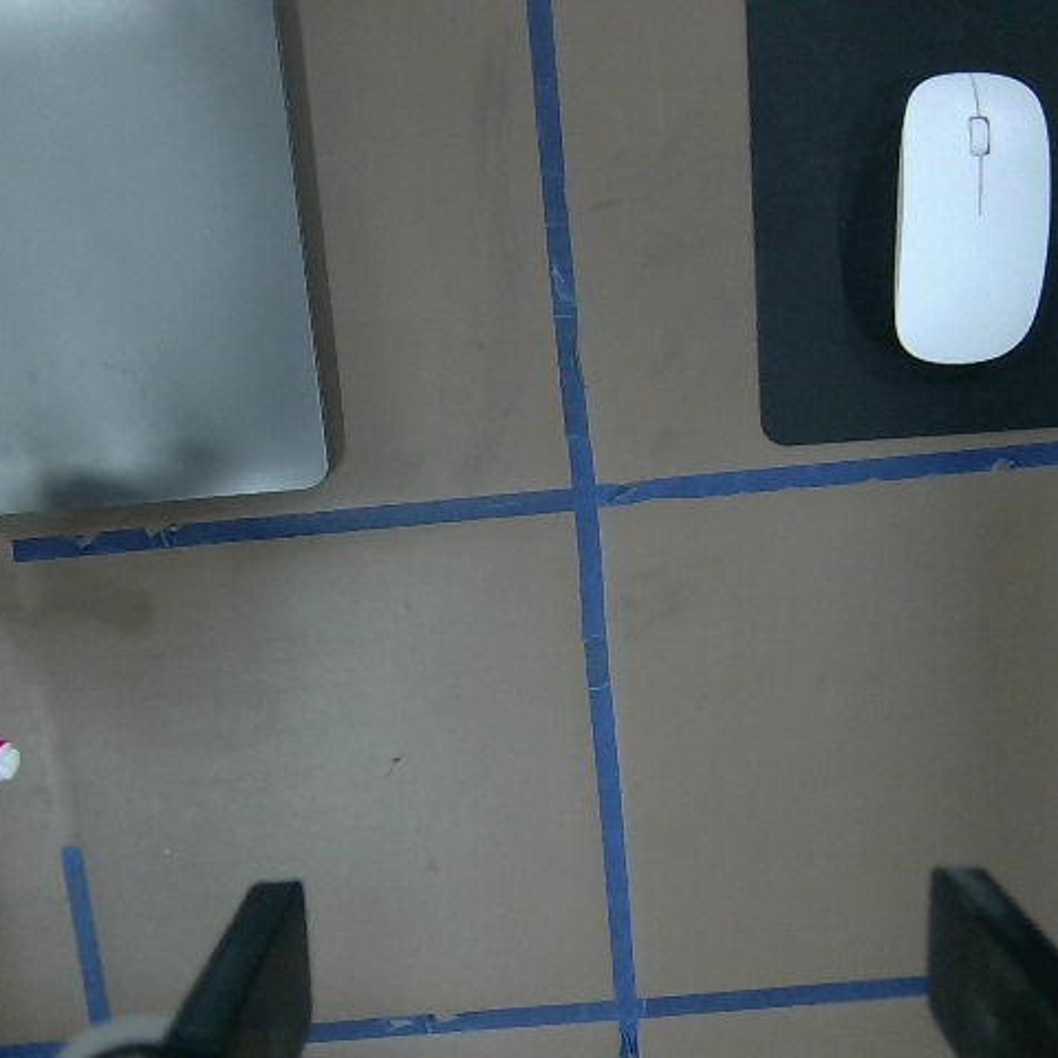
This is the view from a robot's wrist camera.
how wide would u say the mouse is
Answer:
It measures about 5.9 centimeters.
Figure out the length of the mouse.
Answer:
About 11.1 centimeters, I think.
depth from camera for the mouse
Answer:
It's about 39.3 centimeters away.
